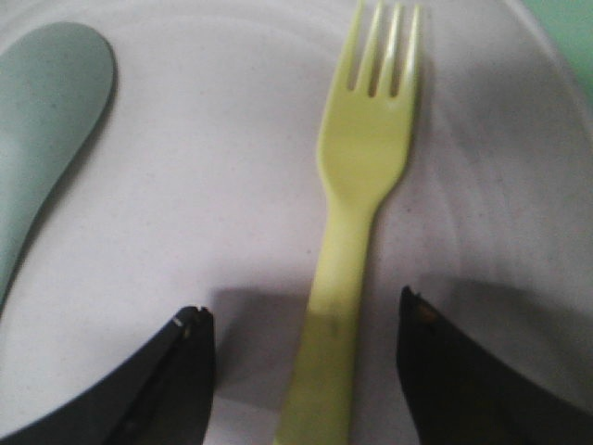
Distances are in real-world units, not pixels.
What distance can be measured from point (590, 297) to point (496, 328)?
2.4 centimetres

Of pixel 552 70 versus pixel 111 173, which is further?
pixel 111 173

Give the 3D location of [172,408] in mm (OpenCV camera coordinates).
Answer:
(-23, 37, 86)

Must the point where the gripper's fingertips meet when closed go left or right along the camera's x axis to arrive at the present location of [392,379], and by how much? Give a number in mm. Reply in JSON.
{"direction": "right", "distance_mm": 24}

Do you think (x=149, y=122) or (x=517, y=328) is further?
(x=149, y=122)

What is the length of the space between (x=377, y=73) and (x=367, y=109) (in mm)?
11

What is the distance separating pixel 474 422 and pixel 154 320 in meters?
0.10

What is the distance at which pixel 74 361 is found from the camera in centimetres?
13.8

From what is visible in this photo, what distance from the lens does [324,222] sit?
13.5cm

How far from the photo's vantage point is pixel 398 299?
0.13 meters

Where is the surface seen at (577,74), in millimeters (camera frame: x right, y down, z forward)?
(82, -39, 133)

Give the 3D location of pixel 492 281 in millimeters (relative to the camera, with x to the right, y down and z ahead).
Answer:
(53, 18, 122)

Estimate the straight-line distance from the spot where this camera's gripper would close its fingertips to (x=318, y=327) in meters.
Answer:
0.006

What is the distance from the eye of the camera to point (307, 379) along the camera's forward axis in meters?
0.12

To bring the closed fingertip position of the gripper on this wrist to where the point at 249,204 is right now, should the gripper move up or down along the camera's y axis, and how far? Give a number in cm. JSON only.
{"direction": "up", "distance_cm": 3.4}

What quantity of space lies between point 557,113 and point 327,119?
0.06m

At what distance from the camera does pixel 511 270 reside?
11.9cm

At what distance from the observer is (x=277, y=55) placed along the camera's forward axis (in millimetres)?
137

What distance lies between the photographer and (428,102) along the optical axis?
131 millimetres

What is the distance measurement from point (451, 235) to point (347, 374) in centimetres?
4.8

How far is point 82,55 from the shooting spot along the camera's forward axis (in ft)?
0.44

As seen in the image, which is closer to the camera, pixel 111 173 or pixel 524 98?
pixel 524 98

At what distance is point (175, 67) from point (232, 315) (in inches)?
3.03

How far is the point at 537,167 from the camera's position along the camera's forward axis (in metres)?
0.12

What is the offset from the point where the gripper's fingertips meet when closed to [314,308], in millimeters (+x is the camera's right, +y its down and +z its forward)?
(3, -6, 7)
